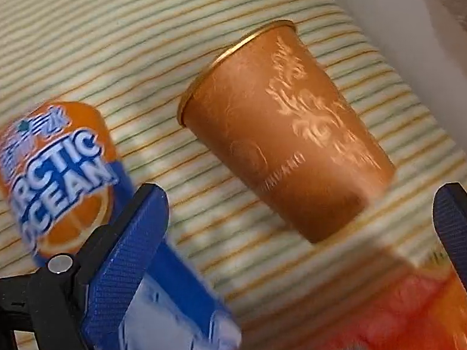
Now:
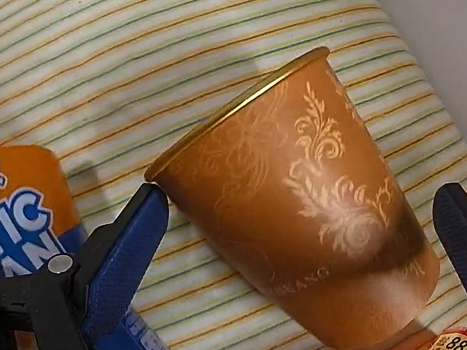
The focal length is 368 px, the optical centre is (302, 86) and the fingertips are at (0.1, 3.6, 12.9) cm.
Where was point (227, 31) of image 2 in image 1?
[229, 37]
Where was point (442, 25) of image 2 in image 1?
[392, 16]
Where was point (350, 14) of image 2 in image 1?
[321, 18]
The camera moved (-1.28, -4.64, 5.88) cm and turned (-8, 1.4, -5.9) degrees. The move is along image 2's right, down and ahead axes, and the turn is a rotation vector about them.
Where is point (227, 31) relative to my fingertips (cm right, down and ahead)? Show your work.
In image 1: (229, 37)
Lens distortion: small
Corrected for the turn = (229, 37) rotated by (8, -1.4, 5.9) degrees = (226, -25)
Disparity in y = -25 - 31 = -56 px
Pixels from centre = -25 - 86 = -111 px
Depth = (focal length · move down - pixels from centre · move ahead) / disparity = (368 · (-4.64) - (-111) · 5.88) / (-56) = (-1707.52 - (-652.68)) / (-56) = -1054.84 / (-56) = 18.8 cm
Right of the camera = (x - centre x) · depth / focal length = (227 - 302) · 18.8 / 368 = -3.8 cm
Down from the camera = (y - centre y) · depth / focal length = (31 - 86) · 18.8 / 368 = -2.8 cm
Offset = (right, down, depth) - fingertips = (-3.8, -2.8, 18.8) - (0.1, 3.6, 12.9) = (-3.9, -6.4, 5.9) cm
If I closed now, would that point be between the fingertips? no
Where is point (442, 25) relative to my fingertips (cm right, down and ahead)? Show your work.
In image 1: (392, 16)
Lens distortion: significant, but it mostly cancels in the depth
Corrected for the turn = (392, 16) rotated by (8, -1.4, 5.9) degrees = (395, -29)
Disparity in y = -29 - 25 = -54 px
Pixels from centre = -29 - 86 = -115 px
Depth = (focal length · move down - pixels from centre · move ahead) / disparity = (368 · (-4.64) - (-115) · 5.88) / (-54) = (-1707.52 - (-676.2)) / (-54) = -1031.32 / (-54) = 19.1 cm
Right of the camera ≈ 7.8 cm
Down from the camera ≈ -3.3 cm
Offset = (right, down, depth) - fingertips = (7.8, -3.3, 19.1) - (0.1, 3.6, 12.9) = (7.7, -6.9, 6.2) cm
If I closed now, would that point be between the fingertips? no
